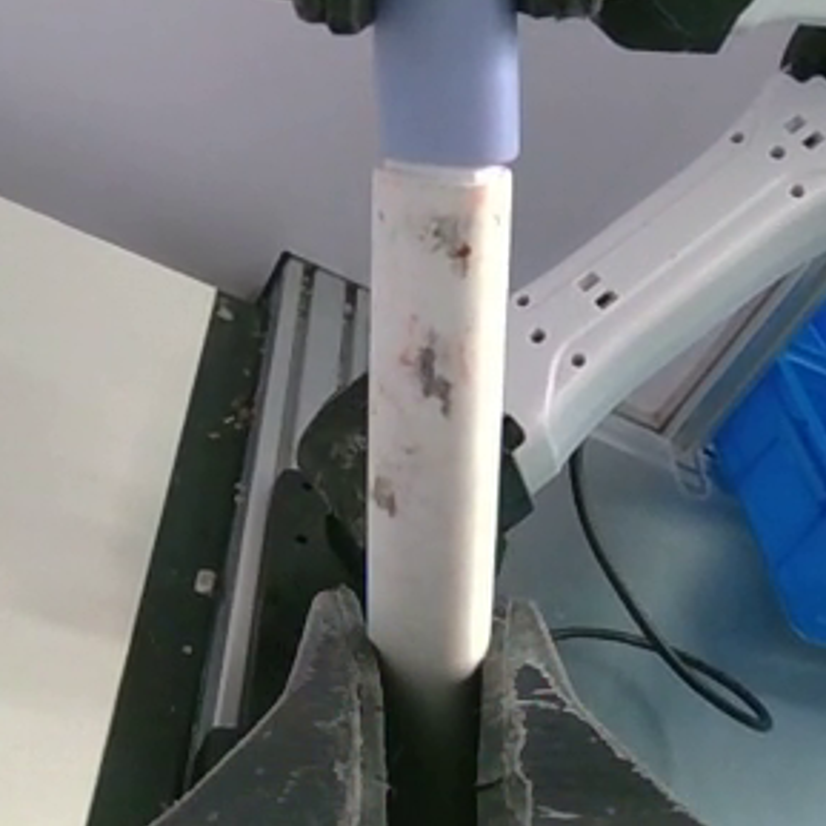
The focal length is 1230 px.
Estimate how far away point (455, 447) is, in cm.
11.4
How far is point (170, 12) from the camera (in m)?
0.673
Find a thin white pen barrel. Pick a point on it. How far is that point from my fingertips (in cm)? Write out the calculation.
Where the fingertips would meet: at (443, 623), depth ≈ 14.9 cm
Thin white pen barrel: at (427, 464), depth ≈ 11.4 cm
Forward = object depth - fingertip depth = 11.4 - 14.9 = -3.5 cm
Right of the fingertips ≈ -0.1 cm
Down from the fingertips ≈ -1.9 cm
Straight-line distance = √(forward² + right² + down²) = √((-3.5)² + (-0.1)² + (-1.9)²) = 4.0 cm
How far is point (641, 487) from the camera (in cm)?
81.0
